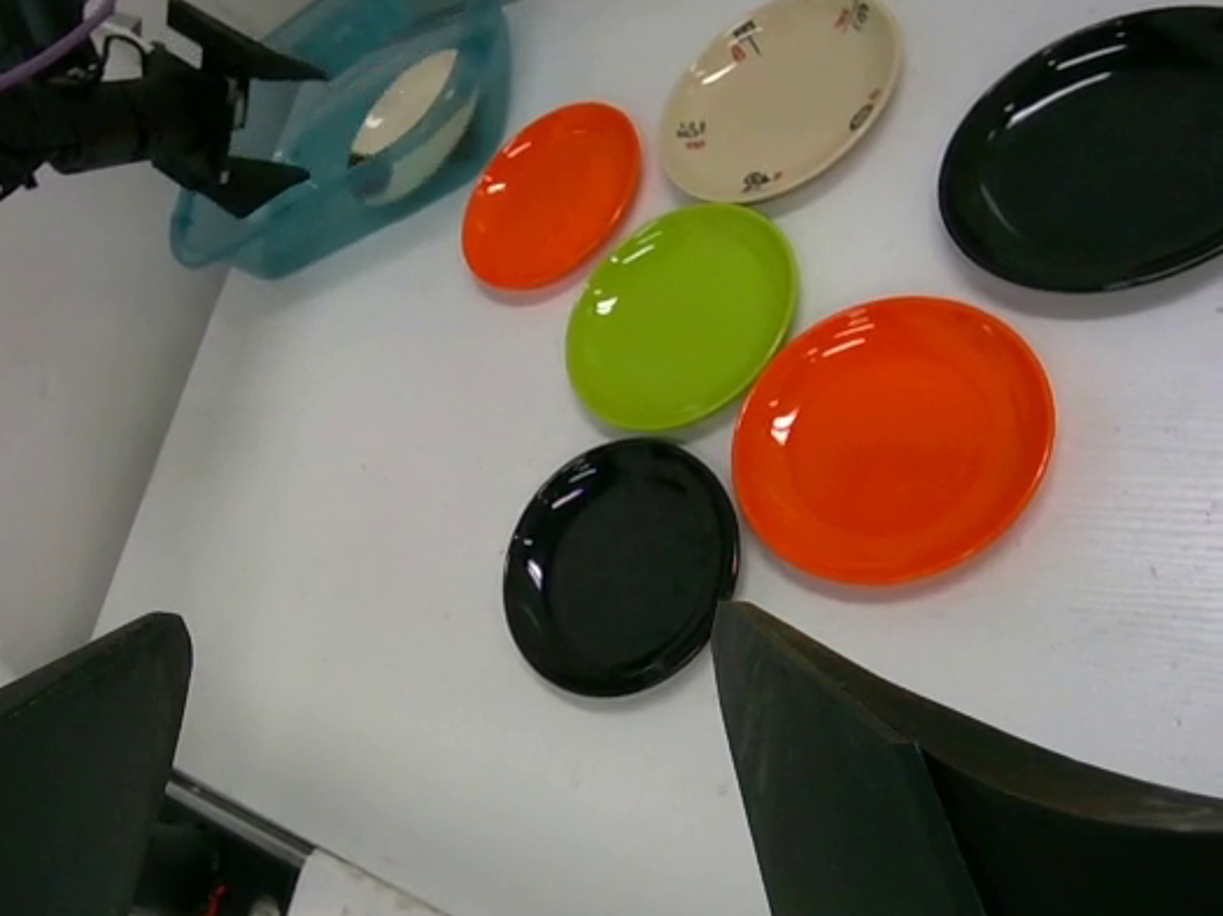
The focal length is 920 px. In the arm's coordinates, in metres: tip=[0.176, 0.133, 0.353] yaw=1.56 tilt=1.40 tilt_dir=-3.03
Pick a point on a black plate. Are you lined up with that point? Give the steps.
Black plate: pixel (1079, 185)
Going straight down, the gripper lands at: (954, 846)
Error right in the image: about 0.129 m
Error up in the image: about 0.284 m
Image right, in the arm's axes = (cos(yaw), sin(yaw)) = (cos(1.56), sin(1.56)) = (0.011, 1.000)
Image up, in the arm's axes = (-sin(yaw), cos(yaw)) = (-1.000, 0.011)
Move = error right * image right + error up * image up = 0.129 * (0.011, 1.000) + 0.284 * (-1.000, 0.011) = (-0.283, 0.132) m
Target = tip + move = (0.176, 0.133) + (-0.283, 0.132) = (-0.107, 0.265) m
Length of the move = sqrt((-0.283)^2 + 0.132^2) = 0.312 m
Lined up (within 0.02 m)? 0.312 >= 0.02, so no
